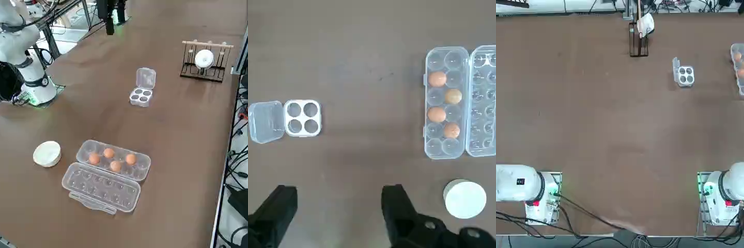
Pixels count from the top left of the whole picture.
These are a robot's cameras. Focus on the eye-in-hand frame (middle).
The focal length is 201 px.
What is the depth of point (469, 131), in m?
0.559
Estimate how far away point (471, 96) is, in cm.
54.2
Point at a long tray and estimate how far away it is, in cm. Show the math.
Pixel: (445, 103)
Edges: (470, 56), (470, 154)
Span in the image = 154 - 56 = 98 px
Real span ~ 26.5 cm
Distance from the camera = focal length * real span / span in the image = 201 * 26.5 / 98 = 54.4 cm
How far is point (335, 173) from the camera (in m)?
0.614
